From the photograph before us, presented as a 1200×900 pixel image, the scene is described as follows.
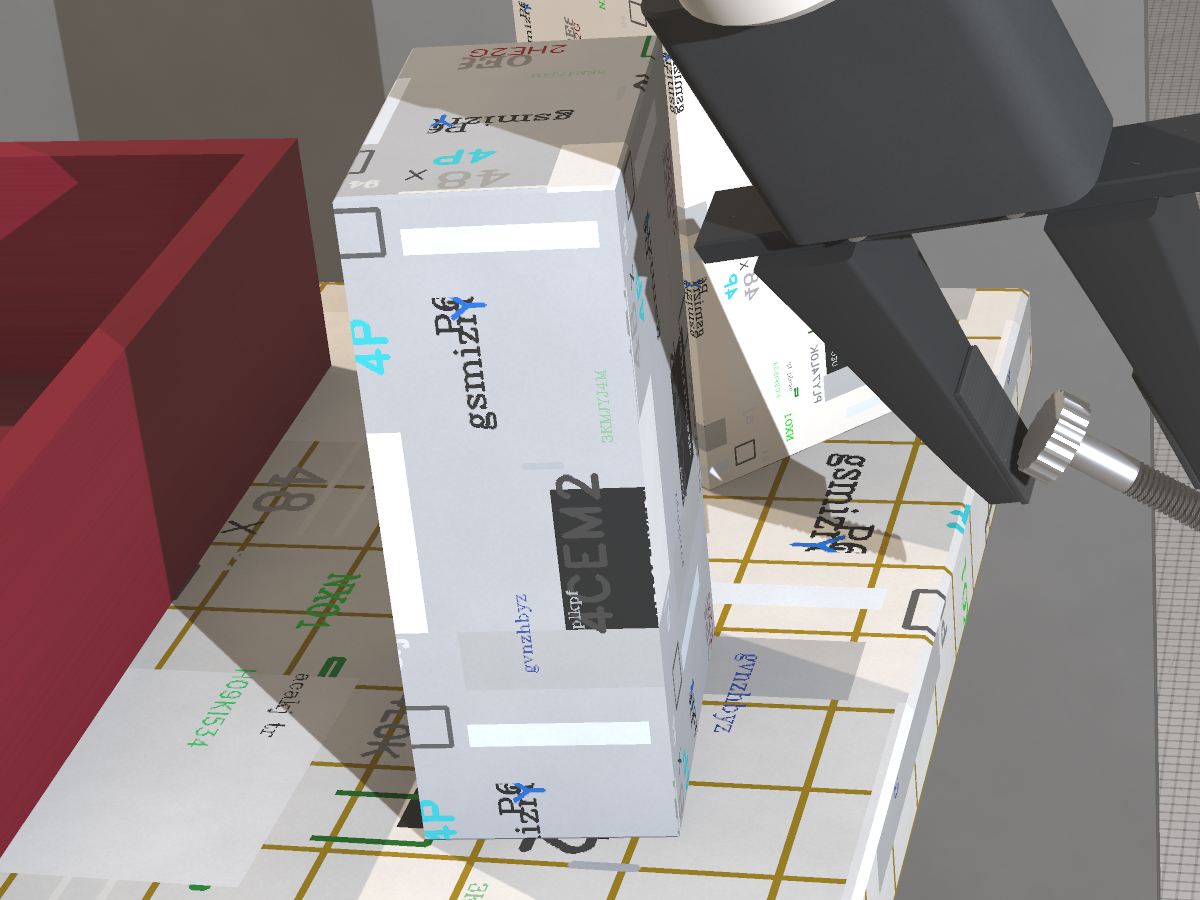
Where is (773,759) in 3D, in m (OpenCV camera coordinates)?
(0.041, 0.073, 0.702)

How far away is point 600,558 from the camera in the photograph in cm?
64.5

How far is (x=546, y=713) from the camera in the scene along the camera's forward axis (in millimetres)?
665

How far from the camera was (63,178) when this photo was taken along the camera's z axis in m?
0.902

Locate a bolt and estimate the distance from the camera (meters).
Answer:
(1099, 460), 0.626 meters

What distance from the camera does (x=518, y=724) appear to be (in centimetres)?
66.7

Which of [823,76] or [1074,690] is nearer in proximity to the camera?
[823,76]

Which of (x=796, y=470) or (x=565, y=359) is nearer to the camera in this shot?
(x=565, y=359)

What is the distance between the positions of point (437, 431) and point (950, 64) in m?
0.155

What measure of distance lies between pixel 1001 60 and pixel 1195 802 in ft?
5.163

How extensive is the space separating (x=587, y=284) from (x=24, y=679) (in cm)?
18.4

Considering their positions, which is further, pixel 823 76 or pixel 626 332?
pixel 626 332

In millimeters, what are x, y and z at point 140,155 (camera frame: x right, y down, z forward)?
(-137, -88, 893)

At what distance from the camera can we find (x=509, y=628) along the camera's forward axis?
0.656 m

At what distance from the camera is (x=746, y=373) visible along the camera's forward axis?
82.0 centimetres

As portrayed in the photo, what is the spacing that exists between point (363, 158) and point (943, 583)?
0.711 ft

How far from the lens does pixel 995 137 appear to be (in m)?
0.544

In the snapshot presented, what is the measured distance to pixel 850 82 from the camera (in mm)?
545
